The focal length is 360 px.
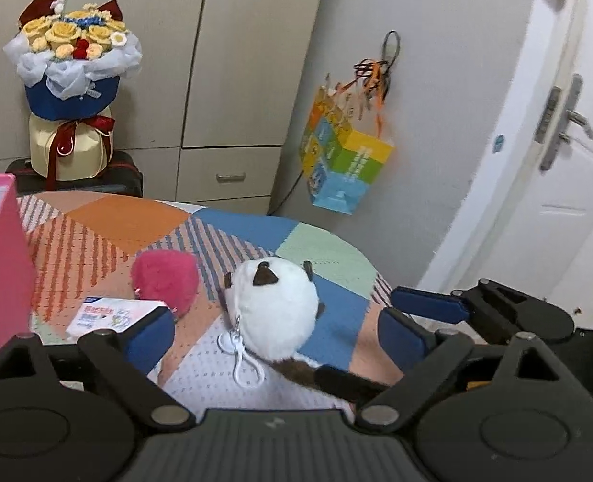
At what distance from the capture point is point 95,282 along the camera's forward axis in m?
0.305

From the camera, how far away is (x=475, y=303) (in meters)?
0.211

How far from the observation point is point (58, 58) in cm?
44.3

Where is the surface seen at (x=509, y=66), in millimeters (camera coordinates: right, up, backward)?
(380, 299, -491)

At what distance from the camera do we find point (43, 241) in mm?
319

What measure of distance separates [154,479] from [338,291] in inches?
14.45

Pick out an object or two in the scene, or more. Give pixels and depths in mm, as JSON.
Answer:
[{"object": "puff", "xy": [166, 279], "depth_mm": 275}, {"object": "box", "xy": [1, 278], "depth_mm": 177}]

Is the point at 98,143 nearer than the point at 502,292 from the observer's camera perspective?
No

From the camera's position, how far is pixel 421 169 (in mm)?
701

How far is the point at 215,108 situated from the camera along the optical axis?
3.132 feet

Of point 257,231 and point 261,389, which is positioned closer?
point 261,389

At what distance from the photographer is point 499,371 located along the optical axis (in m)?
0.072

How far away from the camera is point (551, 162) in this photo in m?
0.608

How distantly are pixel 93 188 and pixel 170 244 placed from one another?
16.57 inches

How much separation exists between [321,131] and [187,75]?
0.394 meters

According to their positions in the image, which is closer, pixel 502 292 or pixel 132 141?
pixel 502 292

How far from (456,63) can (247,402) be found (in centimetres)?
67.4

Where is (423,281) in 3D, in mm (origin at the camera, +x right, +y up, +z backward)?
(274, -87, -734)
